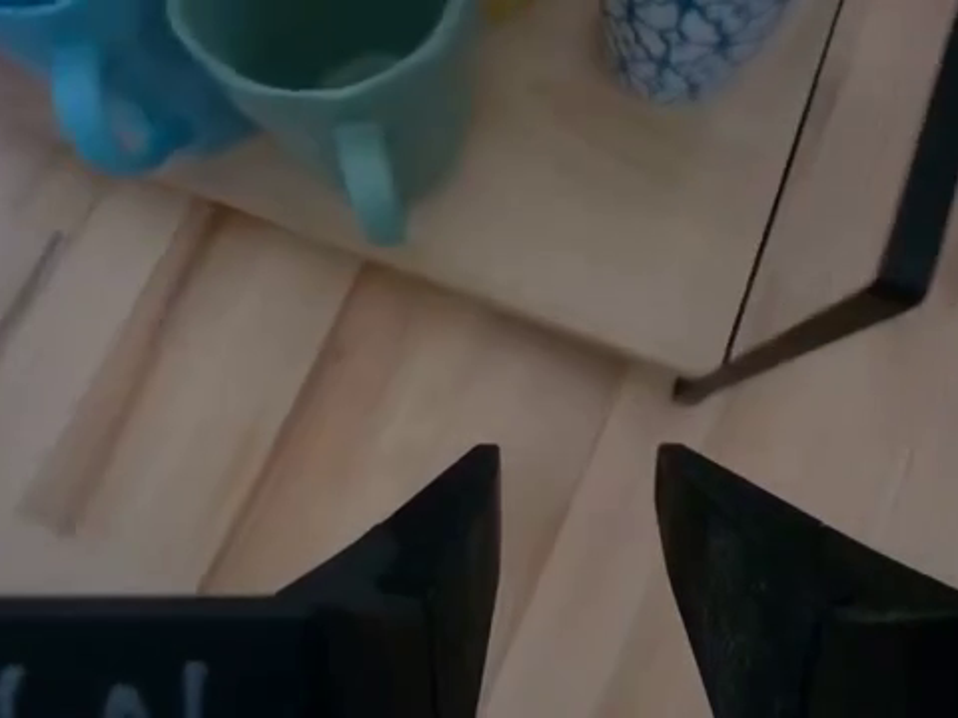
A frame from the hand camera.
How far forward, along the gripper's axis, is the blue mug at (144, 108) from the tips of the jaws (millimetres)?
About 152 mm.

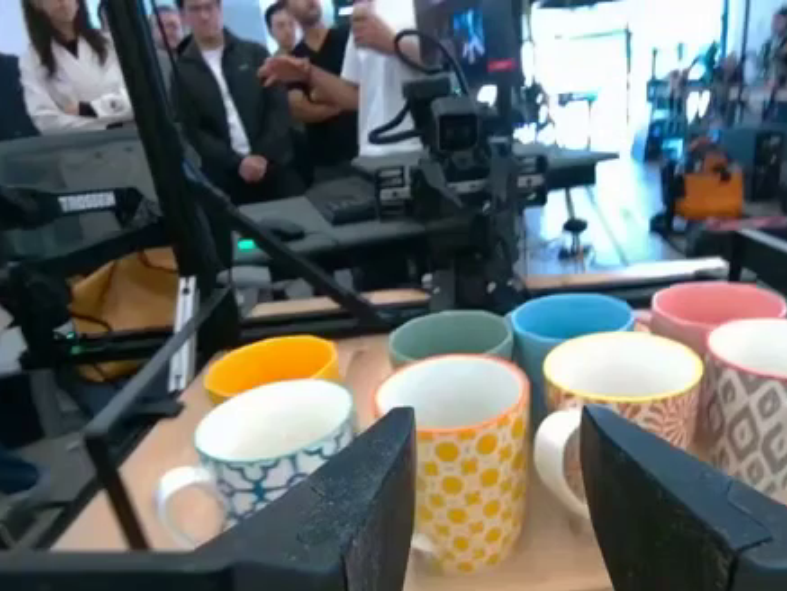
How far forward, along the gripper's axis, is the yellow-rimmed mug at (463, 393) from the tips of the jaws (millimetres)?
About 226 mm.

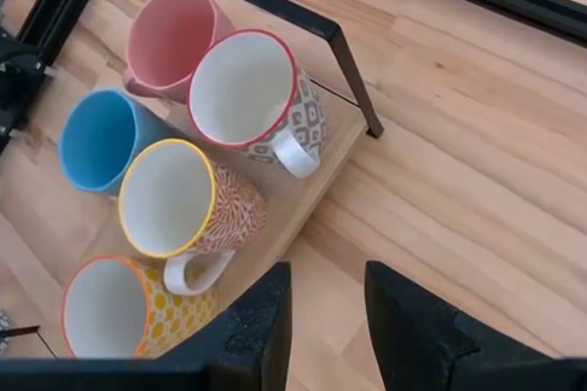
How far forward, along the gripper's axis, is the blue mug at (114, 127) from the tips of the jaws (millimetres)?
About 268 mm.

